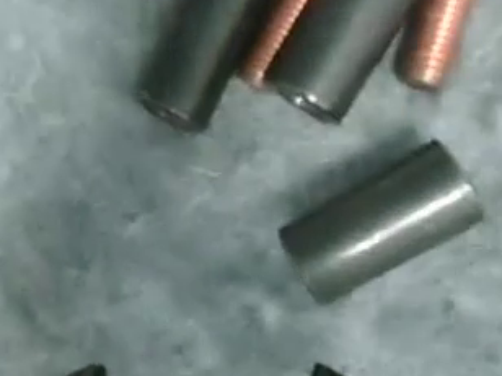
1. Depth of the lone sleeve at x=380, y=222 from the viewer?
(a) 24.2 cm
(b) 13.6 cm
b
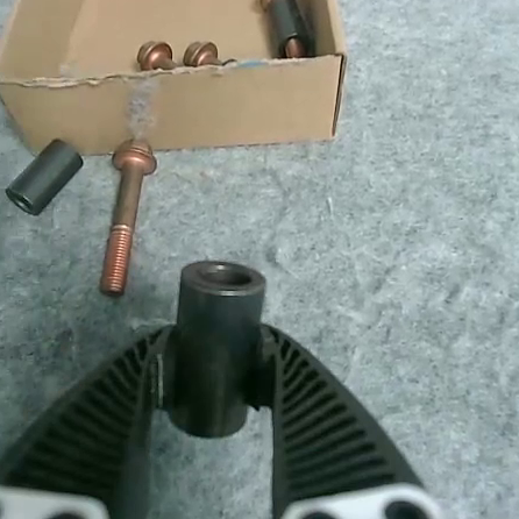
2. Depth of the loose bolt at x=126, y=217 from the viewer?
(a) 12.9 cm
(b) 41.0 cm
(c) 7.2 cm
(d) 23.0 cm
d
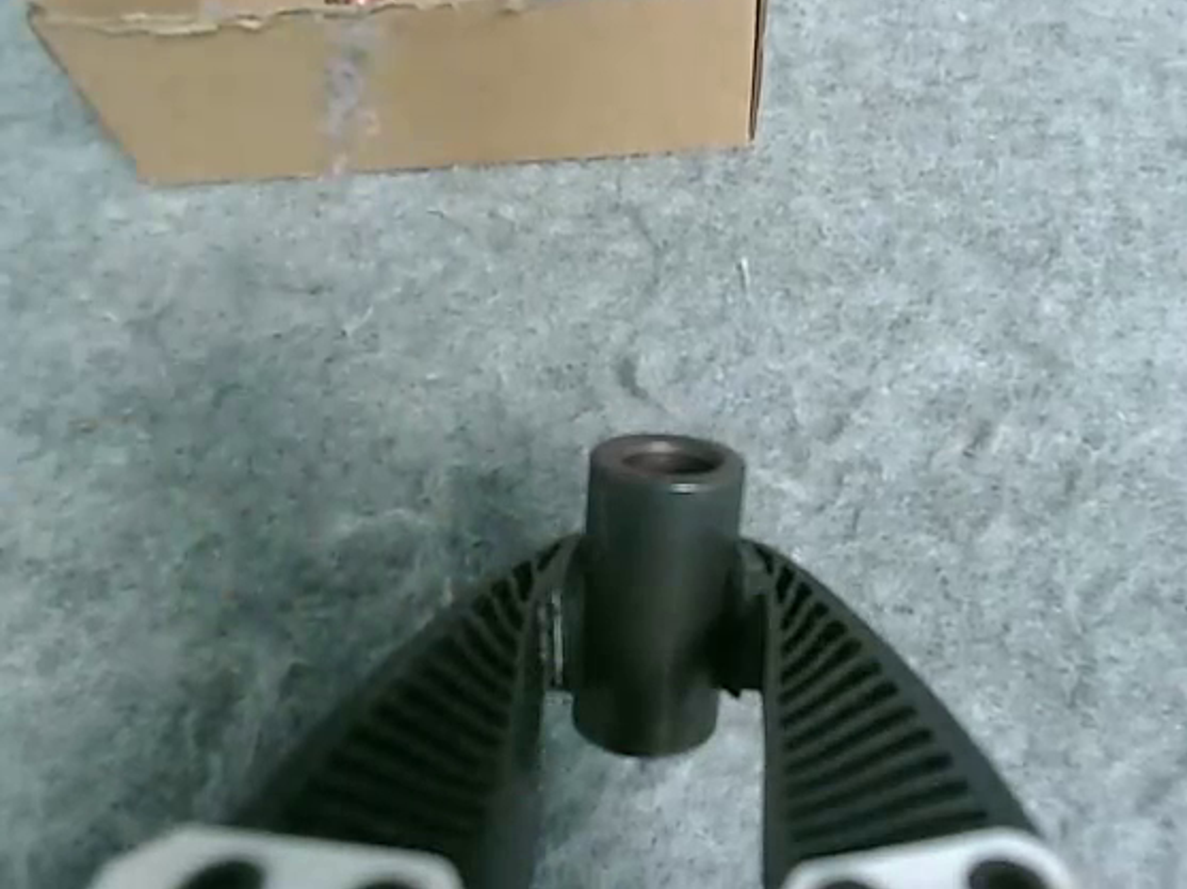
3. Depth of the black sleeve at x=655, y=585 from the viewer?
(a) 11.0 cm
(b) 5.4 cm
a
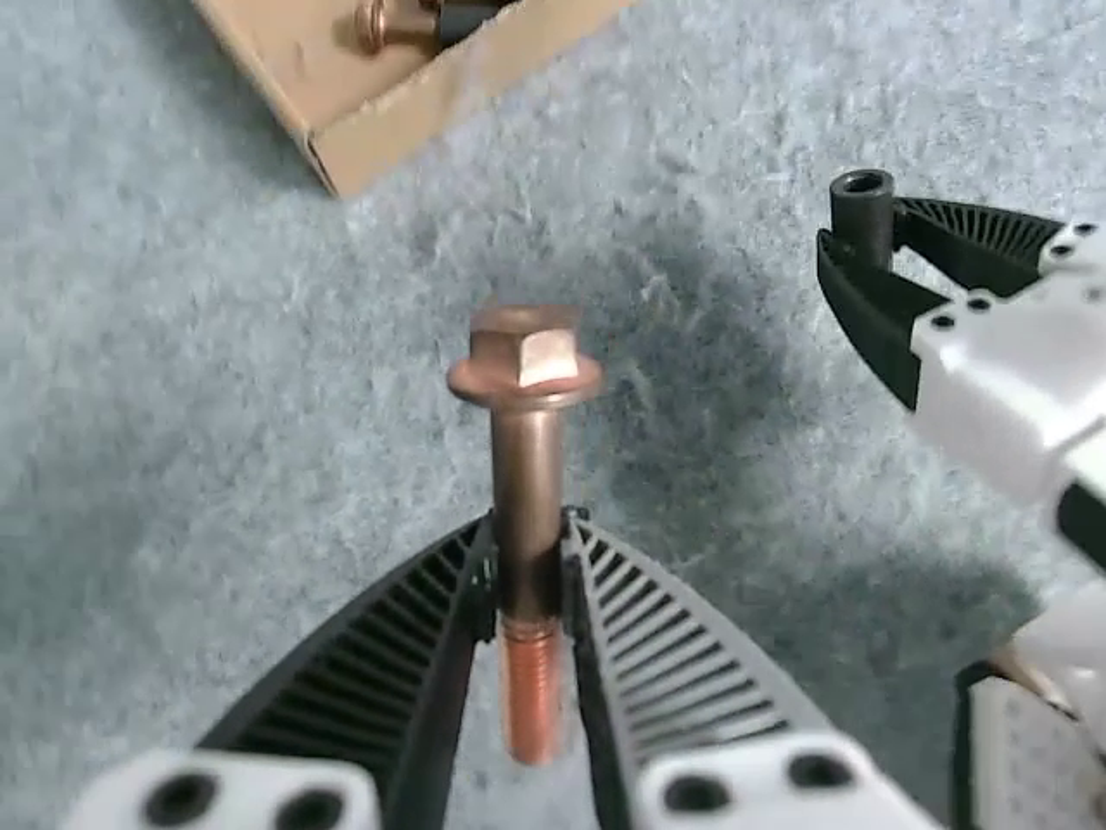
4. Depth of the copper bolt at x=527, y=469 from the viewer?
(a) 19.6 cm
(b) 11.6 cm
b
